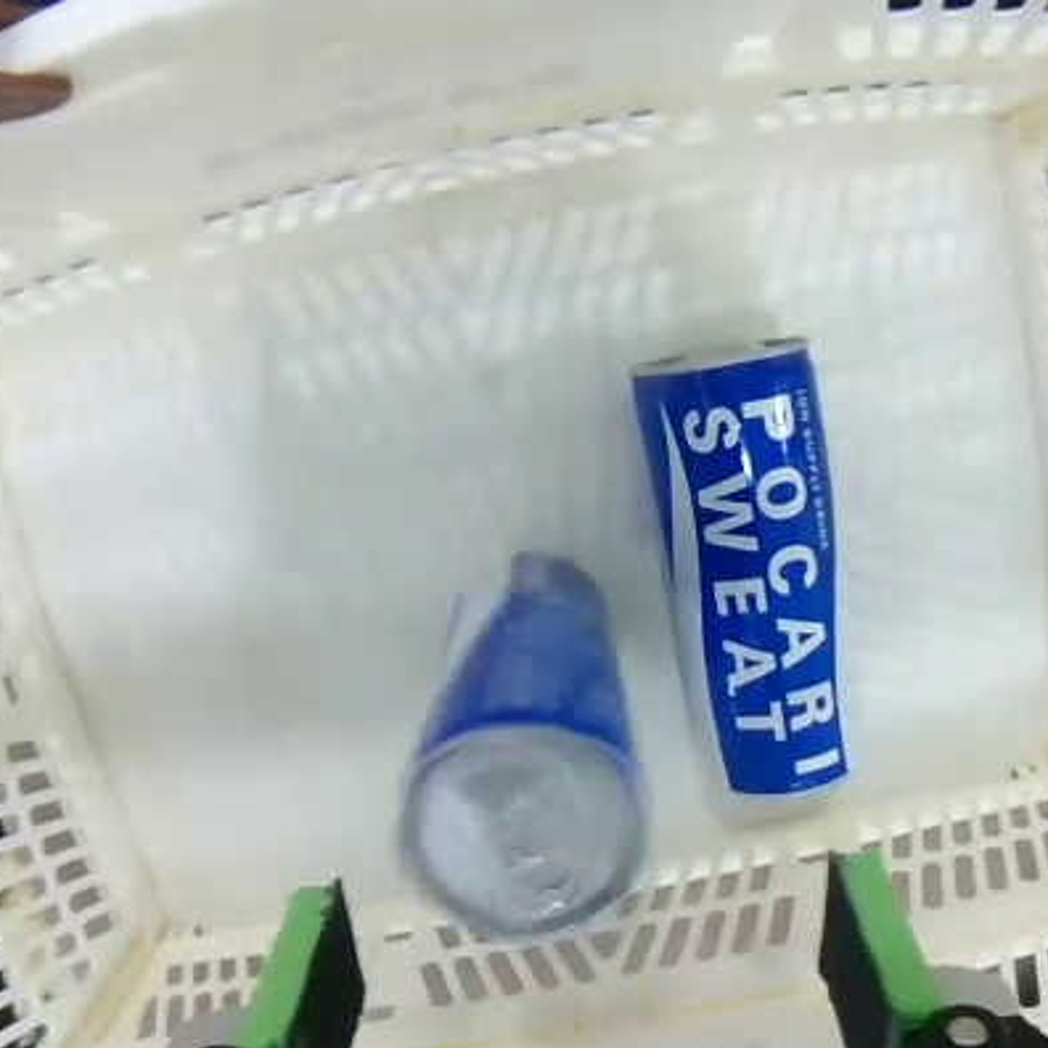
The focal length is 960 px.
Give your best guess for how wide the blue can at pixel 734,437 is.
=> approx. 1.8 in
From the camera's point of view, which is nearer: the blue can at pixel 734,437 or the basket at pixel 123,411?
=> the blue can
